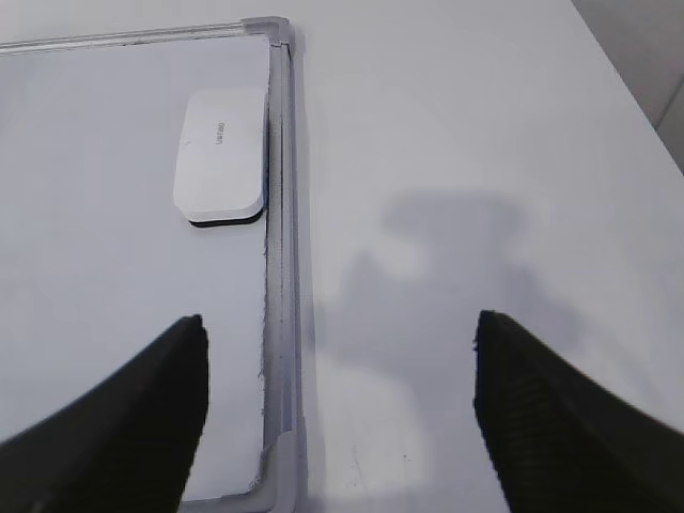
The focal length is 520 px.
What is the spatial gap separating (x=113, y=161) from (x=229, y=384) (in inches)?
8.65

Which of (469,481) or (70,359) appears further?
(70,359)

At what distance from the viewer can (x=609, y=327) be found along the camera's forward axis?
0.332m

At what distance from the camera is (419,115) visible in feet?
1.476

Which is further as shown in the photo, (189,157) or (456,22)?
(456,22)

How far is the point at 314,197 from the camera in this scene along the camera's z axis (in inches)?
15.78

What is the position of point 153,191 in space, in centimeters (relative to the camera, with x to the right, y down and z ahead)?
(-14.7, -3.5, 40.5)

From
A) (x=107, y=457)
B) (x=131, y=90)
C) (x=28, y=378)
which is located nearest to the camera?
(x=107, y=457)

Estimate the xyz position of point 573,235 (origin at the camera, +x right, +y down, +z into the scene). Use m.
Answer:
(0.162, -0.001, 0.373)

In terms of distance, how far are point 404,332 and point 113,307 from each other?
19.2 cm

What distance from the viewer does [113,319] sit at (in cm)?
34.3

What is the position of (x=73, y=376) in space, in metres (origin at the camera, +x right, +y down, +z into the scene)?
(-0.165, 0.085, 0.321)

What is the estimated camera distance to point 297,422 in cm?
30.5

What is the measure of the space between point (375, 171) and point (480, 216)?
8.8 cm

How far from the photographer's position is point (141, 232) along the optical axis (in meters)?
0.383

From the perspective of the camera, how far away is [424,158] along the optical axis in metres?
0.421

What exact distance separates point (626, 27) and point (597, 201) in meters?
0.252

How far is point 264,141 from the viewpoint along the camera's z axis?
1.279 ft

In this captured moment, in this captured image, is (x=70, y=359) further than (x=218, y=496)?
Yes

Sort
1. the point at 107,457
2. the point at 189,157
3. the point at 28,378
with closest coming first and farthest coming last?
1. the point at 107,457
2. the point at 28,378
3. the point at 189,157

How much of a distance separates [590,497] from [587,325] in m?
0.287

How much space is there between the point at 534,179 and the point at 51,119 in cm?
40.6

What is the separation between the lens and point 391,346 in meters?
0.329
